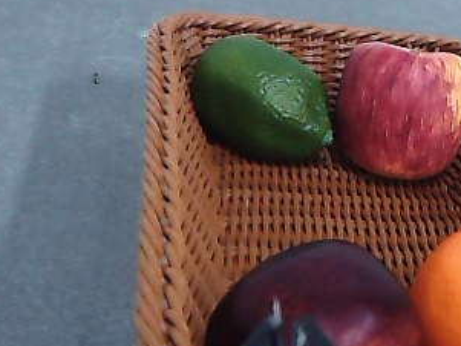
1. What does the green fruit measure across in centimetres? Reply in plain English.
Something like 5.6 cm.
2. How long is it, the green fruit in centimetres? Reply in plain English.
8.0 cm.
